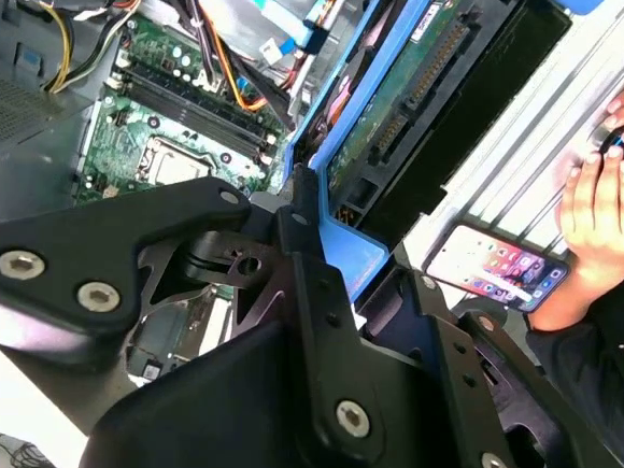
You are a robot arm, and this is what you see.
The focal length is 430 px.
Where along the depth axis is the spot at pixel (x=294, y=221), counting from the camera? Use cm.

11.8

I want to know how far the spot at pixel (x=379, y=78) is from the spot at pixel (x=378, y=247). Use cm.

5.3

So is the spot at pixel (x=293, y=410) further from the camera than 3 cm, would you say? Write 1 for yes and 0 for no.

1

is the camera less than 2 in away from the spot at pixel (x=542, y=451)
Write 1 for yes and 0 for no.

0

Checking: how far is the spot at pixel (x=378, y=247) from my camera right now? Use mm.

131

